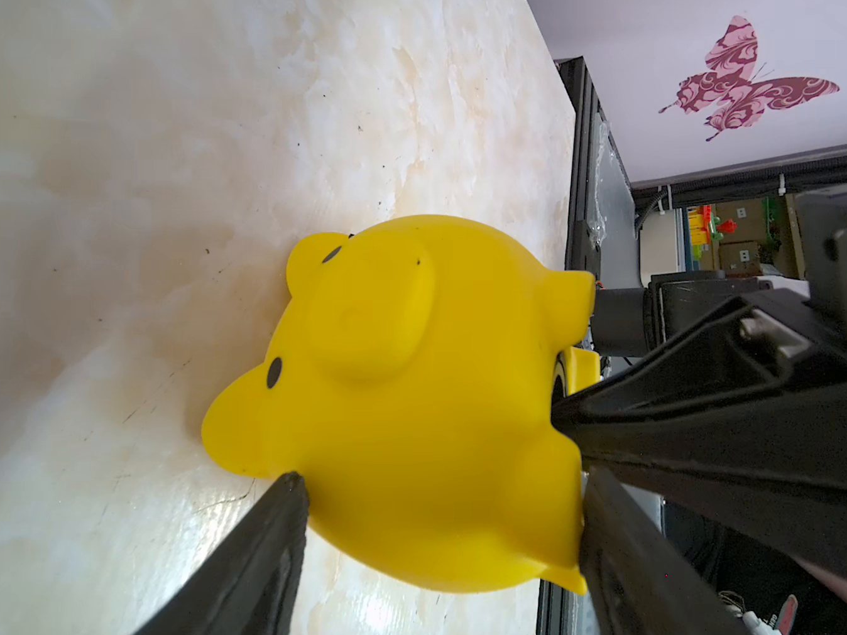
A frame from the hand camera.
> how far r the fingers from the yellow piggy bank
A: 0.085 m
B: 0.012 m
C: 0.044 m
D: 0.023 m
D
